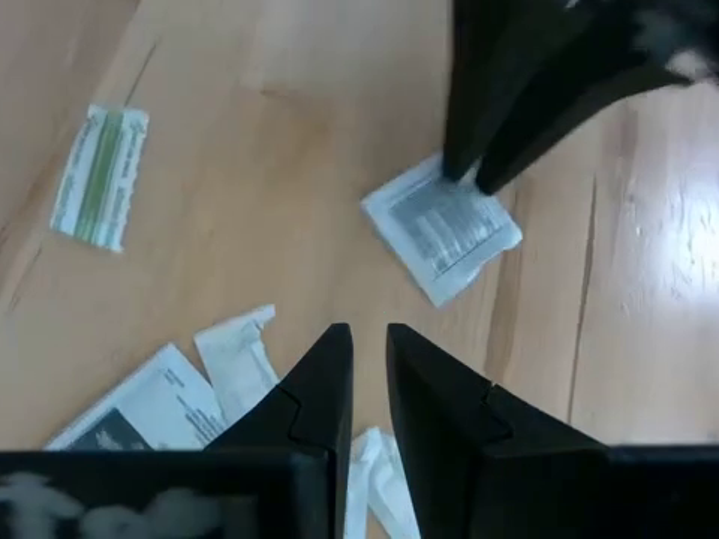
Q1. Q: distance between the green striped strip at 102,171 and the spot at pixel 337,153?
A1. Looks like 9.0cm.

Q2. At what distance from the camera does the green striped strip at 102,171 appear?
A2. Looks like 16.9cm.

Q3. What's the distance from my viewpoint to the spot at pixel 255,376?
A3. That's 17.1cm.

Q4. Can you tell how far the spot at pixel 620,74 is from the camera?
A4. Looks like 16.5cm.

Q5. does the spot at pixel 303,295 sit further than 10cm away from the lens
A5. yes

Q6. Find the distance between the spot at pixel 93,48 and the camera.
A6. It's about 17.7cm away.

